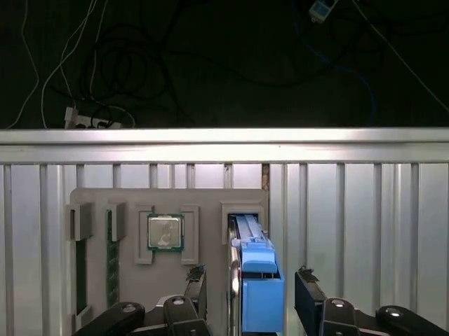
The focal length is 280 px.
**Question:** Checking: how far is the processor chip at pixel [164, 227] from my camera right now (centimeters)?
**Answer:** 27 centimeters

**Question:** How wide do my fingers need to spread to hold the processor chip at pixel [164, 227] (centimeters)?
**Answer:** 3 centimeters

